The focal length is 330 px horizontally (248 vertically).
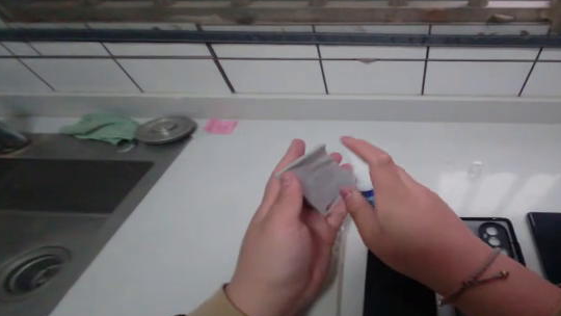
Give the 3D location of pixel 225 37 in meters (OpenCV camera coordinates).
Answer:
(-0.068, -0.217, 0.483)

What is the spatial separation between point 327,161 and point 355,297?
7.02 inches

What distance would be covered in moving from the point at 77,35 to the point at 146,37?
97 mm

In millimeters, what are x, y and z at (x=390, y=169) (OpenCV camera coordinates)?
(89, 13, 262)

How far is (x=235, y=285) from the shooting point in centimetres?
27.0

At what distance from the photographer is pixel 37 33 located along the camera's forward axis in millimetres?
567

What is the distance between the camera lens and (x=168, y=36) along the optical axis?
0.508 meters

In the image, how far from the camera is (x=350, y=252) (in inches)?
14.12

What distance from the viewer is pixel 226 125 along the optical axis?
1.957 ft

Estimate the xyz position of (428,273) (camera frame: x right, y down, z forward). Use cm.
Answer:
(10.9, 11.6, 23.2)

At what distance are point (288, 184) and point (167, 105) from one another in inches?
16.46

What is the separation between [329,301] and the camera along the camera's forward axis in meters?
0.333

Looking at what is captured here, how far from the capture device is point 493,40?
1.184ft

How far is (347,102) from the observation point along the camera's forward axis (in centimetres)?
52.2

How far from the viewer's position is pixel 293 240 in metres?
0.261
